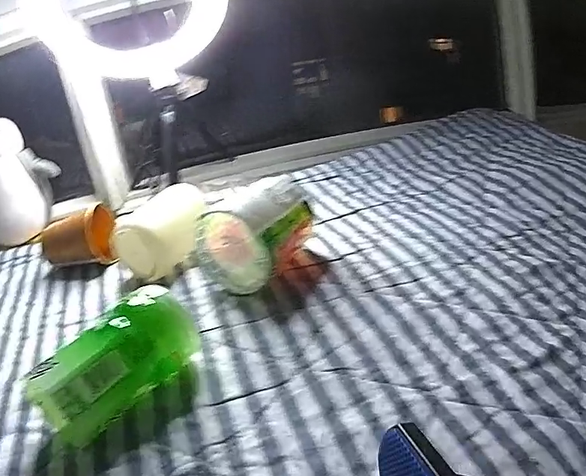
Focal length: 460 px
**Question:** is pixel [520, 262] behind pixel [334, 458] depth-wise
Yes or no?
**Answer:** yes

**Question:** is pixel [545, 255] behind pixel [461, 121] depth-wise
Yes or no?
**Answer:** no

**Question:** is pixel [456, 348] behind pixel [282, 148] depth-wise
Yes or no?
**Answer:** no

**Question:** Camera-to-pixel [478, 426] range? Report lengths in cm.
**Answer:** 25.5 cm

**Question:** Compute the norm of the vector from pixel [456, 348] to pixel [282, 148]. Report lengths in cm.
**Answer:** 59.6 cm

